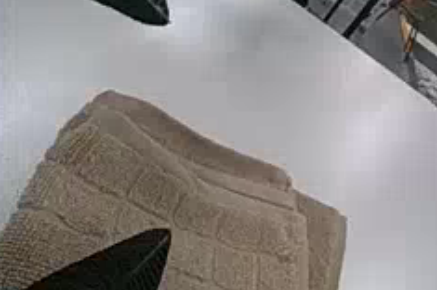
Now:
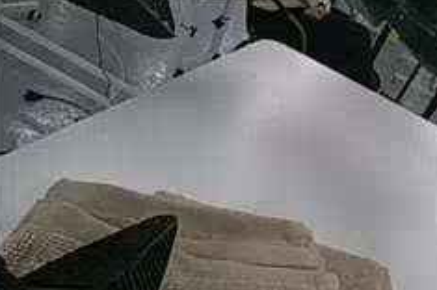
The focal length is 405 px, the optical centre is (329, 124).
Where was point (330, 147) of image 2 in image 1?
[233, 28]
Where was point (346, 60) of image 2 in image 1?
out of view
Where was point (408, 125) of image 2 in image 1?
[311, 26]
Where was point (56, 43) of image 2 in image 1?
out of view
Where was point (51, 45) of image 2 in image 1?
out of view
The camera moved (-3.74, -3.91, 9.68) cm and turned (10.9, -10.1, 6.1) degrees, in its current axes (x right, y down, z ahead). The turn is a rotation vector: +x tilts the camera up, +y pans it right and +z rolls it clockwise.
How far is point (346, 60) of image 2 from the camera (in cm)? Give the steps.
Same point in image 1: out of view, so can't triangulate
Depth by eye: about 181.6 cm
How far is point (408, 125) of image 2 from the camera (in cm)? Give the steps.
Same point in image 1: (311, 26)
Lens distortion: small
Corrected for the turn = (311, 26) rotated by (-10.9, 10.1, -6.1) degrees = (376, 103)
Disparity in x = 376 - 408 = -32 px
Pixels from centre = 376 - 329 = 47 px
Depth = (focal length * move right - pixels from centre * move ahead) / disparity = (405 * (-3.74) - 47 * 9.68) / (-32) = (-1514.7 - 454.96) / (-32) = -1969.66 / (-32) = 61.6 cm
